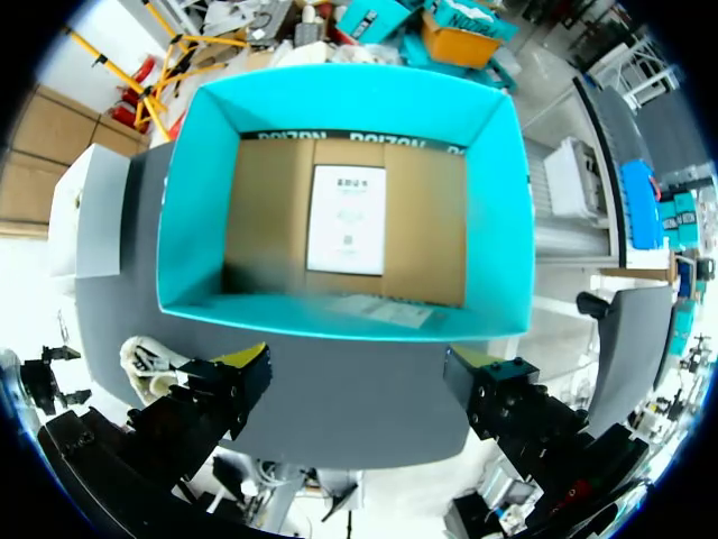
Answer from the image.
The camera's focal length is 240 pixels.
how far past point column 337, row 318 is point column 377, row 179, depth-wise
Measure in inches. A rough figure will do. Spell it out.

four inches

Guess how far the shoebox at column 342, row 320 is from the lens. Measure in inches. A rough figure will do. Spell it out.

nine inches

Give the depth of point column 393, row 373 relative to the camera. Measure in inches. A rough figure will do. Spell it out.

fourteen inches

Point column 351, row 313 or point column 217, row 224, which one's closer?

point column 351, row 313

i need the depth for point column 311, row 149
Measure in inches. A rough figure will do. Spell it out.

thirteen inches

